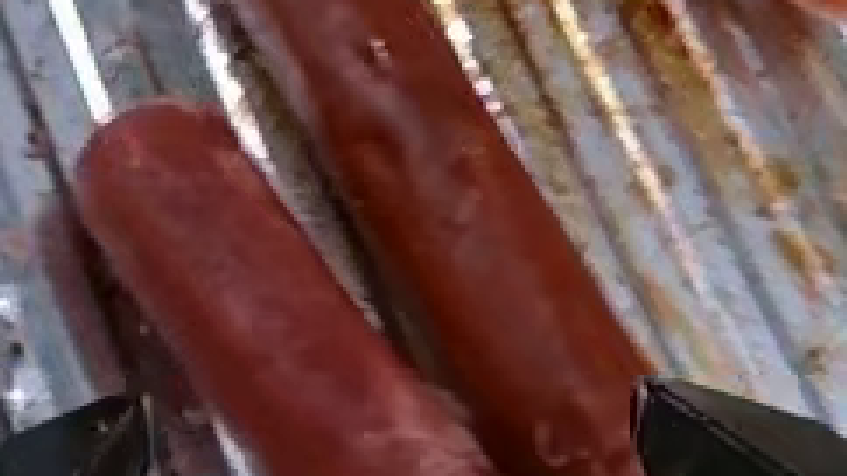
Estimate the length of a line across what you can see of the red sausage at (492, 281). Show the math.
Actual span: about 1.6 cm
Edges: (423, 325), (566, 237)
Apparent span = sqrt((566 - 423)^2 + (325 - 237)^2) = 168 px
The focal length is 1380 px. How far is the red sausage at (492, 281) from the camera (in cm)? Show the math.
Depth = focal length * actual span / apparent span = 1380 * 1.6 / 168 = 13.1 cm
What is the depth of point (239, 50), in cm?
14.3
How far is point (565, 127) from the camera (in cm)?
14.8
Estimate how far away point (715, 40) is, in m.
0.154
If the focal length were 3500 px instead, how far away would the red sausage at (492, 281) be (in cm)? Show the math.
Depth = focal length * actual span / apparent span = 3500 * 1.6 / 168 = 33.3 cm
